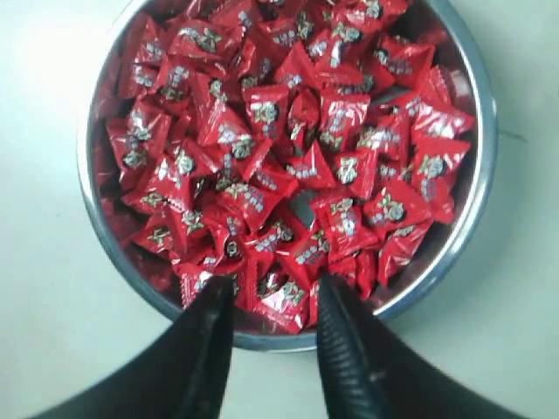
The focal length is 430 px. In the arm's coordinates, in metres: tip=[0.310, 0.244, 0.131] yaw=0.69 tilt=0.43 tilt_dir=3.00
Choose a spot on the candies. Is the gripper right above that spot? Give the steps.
Candies: at (287, 149)
Going straight down, the gripper lands at: (339, 240)
Offset right in the image ≈ -0.036 m
Offset up in the image ≈ 0.052 m
Image right, in the arm's axes = (cos(yaw), sin(yaw)) = (cos(0.69), sin(0.69)) = (0.771, 0.637)
Image up, in the arm's axes = (-sin(yaw), cos(yaw)) = (-0.637, 0.771)
Move = offset right × image right + offset up × image up = -0.036 × (0.771, 0.637) + 0.052 × (-0.637, 0.771) = (-0.061, 0.017) m
New position = tip + move = (0.310, 0.244) + (-0.061, 0.017) = (0.249, 0.261) m
Distance to move = √((-0.061)² + 0.017²) = 0.063 m
Lined up (within 0.02 m)? 0.063 ≥ 0.02, so no
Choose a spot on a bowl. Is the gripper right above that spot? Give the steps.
Bowl: at (483, 175)
Going straight down, the gripper lands at: (339, 240)
Offset right in the image ≈ 0.069 m
Offset up in the image ≈ 0.039 m
Image right, in the arm's axes = (cos(yaw), sin(yaw)) = (cos(0.69), sin(0.69)) = (0.771, 0.637)
Image up, in the arm's axes = (-sin(yaw), cos(yaw)) = (-0.637, 0.771)
Move = offset right × image right + offset up × image up = 0.069 × (0.771, 0.637) + 0.039 × (-0.637, 0.771) = (0.028, 0.074) m
New position = tip + move = (0.310, 0.244) + (0.028, 0.074) = (0.338, 0.318) m
Distance to move = √(0.028² + 0.074²) = 0.079 m
Lined up (within 0.02 m)? 0.079 ≥ 0.02, so no
